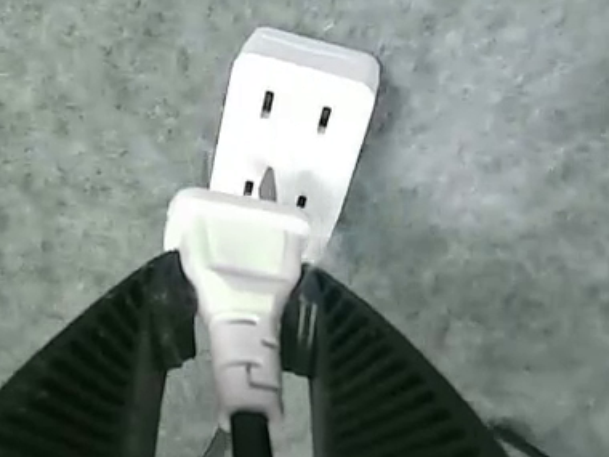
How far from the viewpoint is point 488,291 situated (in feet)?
0.612

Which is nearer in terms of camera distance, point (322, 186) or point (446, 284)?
point (322, 186)

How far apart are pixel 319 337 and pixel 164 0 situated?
85 millimetres

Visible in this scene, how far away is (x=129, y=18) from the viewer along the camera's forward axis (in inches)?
6.24

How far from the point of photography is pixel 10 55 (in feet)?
0.551

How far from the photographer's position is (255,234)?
127 mm

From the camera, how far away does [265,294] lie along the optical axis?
123mm

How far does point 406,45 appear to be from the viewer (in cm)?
15.3

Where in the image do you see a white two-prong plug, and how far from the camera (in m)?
(234, 250), 0.126 m

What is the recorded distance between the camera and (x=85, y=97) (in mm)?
171

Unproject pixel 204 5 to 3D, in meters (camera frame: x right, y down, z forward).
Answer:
(-0.022, -0.049, 0.154)

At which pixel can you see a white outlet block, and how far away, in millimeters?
[300, 125], 149 millimeters

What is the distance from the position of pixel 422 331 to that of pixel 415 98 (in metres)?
0.068

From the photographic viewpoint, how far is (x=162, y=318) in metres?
0.115

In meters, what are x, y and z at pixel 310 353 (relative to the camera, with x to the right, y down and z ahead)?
(0.001, 0.020, 0.119)

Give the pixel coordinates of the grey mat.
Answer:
(558,26)

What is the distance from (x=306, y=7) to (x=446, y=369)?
4.22 inches

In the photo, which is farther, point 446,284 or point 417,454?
point 446,284

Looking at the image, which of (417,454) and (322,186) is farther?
(322,186)

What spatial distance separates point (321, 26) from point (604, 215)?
79 mm
